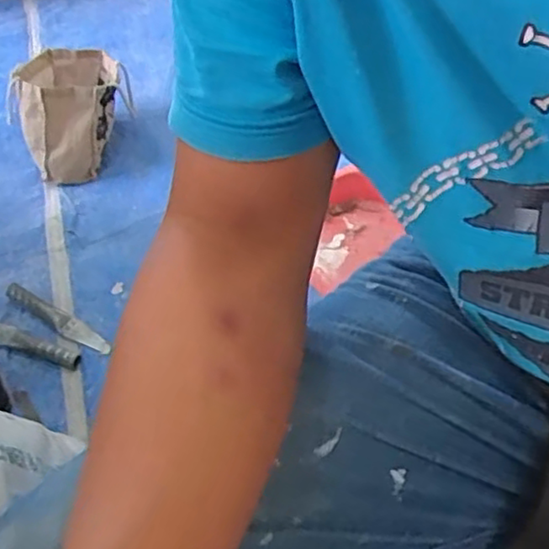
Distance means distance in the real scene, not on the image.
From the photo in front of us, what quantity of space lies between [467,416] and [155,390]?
18.0 cm

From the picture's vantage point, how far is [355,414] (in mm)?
364

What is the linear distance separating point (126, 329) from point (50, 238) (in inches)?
33.69

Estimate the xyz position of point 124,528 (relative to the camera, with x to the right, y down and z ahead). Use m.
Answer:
(-0.057, 0.096, 0.257)

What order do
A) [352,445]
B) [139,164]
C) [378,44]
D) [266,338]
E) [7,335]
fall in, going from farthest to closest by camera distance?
[139,164] > [7,335] > [352,445] > [266,338] > [378,44]

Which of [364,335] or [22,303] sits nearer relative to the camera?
[364,335]

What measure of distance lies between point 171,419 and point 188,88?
152mm

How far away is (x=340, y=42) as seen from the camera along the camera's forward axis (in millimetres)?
261

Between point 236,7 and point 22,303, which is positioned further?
point 22,303

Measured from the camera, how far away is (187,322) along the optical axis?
30.2 centimetres

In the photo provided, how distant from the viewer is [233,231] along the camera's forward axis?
319 mm

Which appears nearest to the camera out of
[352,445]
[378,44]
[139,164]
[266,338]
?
[378,44]

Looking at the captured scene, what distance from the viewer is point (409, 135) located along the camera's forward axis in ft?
0.926

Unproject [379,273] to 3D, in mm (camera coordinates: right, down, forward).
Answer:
(70, -1, 453)

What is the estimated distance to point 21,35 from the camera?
5.314 ft

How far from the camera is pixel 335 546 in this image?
34.6 cm

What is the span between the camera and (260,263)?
32.6 cm

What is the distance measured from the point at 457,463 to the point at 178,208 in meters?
0.200

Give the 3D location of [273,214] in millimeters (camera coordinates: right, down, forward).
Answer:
(-1, -30, 327)

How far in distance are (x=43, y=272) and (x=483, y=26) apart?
3.106 feet

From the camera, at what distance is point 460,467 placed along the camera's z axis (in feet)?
1.213

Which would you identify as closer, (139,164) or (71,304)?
(71,304)

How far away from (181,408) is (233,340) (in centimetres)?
3.9
